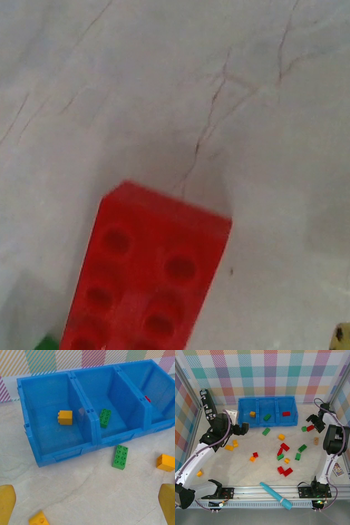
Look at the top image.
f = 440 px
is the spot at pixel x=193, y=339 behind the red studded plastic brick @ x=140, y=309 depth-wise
yep

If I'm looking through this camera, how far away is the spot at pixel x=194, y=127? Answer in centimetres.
Roughly 11.7 centimetres from the viewpoint.

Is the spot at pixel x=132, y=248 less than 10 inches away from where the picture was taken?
yep

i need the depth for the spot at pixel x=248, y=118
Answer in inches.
Depth: 4.5 inches.

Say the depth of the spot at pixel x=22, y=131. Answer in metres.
About 0.127 metres from the camera.

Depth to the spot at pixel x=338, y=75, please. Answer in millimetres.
Looks like 107 millimetres.

